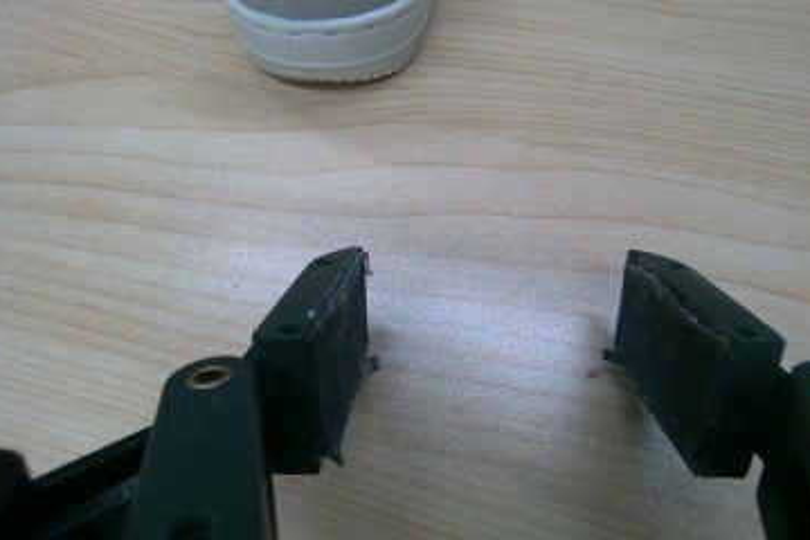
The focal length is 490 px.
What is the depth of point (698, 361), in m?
0.068
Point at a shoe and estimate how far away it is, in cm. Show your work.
Pixel: (313, 39)
Opposite edges: (241, 41), (419, 41)
Size in the image = 419 - 241 = 178 px
Real size ≈ 5.0 cm
Distance from the camera = focal length * real size / size in the image = 490 * 5.0 / 178 = 13.8 cm
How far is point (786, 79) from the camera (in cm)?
15.1
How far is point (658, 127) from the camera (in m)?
0.141
